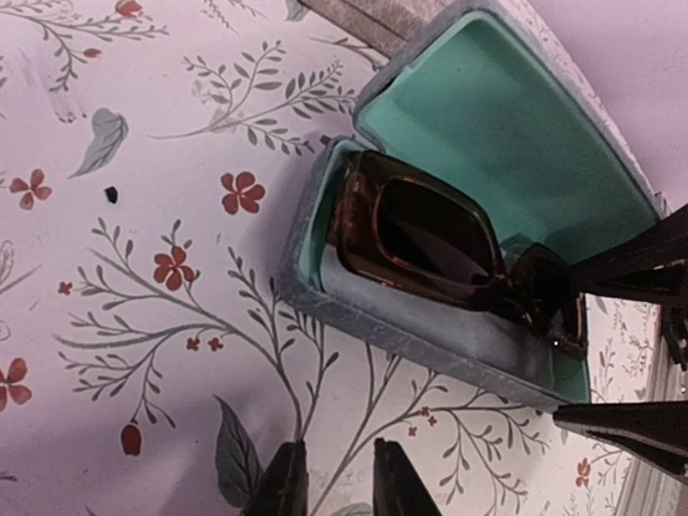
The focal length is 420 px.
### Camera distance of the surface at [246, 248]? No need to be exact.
13 centimeters

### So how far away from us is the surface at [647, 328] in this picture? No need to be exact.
31 centimeters

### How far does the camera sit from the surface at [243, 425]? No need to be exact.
11 centimeters

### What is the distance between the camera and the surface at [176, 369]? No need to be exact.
11 centimeters

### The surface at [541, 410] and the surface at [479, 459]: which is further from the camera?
the surface at [541, 410]

